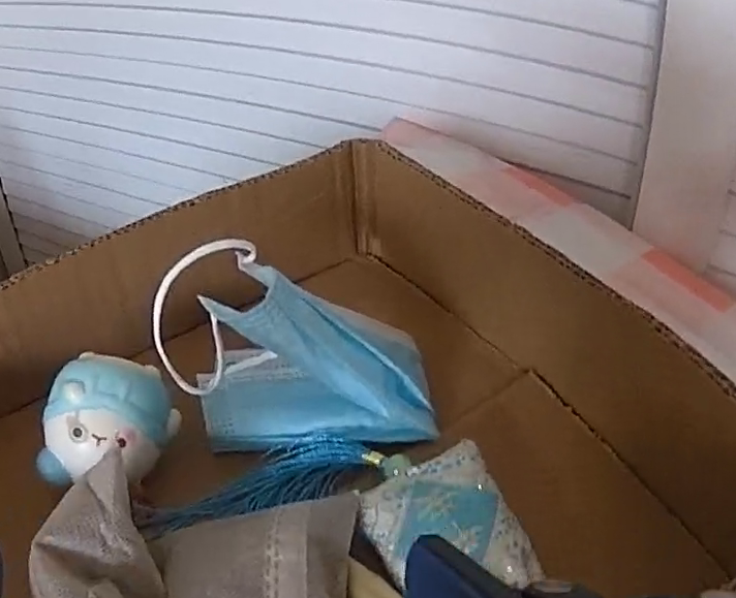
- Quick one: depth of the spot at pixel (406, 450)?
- 280 mm
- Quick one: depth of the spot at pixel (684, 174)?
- 399 mm
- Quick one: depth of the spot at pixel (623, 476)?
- 271 mm
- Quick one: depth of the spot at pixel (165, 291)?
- 310 mm
